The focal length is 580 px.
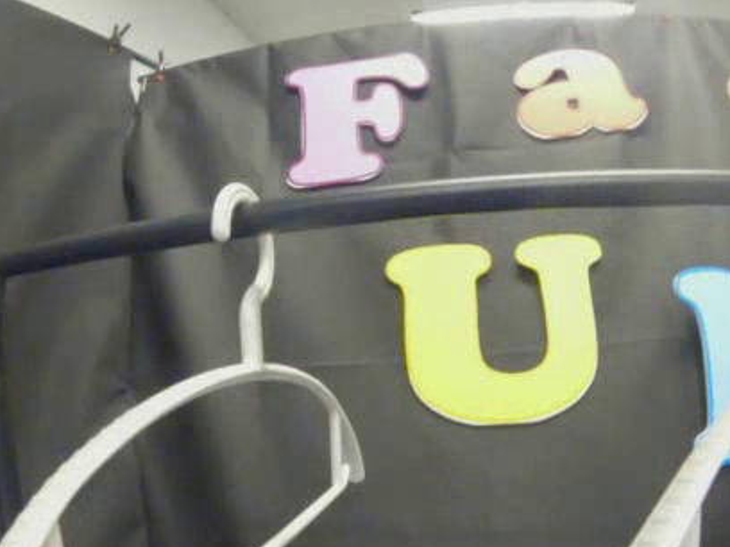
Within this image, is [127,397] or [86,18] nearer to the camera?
[127,397]

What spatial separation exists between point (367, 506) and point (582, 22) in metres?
1.130

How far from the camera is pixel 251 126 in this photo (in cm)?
111.2

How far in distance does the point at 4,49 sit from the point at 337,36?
2.292 ft

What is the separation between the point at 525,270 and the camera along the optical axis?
866 millimetres

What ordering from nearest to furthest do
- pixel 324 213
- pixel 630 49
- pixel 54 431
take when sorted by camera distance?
pixel 324 213
pixel 54 431
pixel 630 49

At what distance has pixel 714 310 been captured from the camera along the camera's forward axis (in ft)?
2.400

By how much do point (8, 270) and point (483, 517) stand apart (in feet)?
2.221

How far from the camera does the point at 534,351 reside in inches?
32.07

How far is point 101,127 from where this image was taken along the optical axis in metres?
1.115

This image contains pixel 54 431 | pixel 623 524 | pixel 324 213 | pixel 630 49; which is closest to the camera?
pixel 324 213

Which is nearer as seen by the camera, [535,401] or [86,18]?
[535,401]

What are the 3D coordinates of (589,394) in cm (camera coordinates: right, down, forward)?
(32.3, 18.3, 75.3)

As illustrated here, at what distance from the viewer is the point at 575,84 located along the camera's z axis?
0.987 metres

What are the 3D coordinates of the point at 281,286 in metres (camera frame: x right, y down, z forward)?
(-0.140, 0.024, 0.957)

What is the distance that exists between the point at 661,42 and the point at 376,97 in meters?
0.620

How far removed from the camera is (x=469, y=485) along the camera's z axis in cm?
73.4

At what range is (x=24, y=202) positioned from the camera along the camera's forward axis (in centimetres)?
90.4

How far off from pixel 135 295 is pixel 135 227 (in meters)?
0.819

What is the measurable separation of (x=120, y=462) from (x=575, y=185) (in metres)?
0.885

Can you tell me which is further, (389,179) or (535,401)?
(389,179)

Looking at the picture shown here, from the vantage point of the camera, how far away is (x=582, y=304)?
2.683ft

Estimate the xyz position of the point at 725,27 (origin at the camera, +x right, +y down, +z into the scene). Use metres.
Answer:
(0.794, -0.649, 0.957)
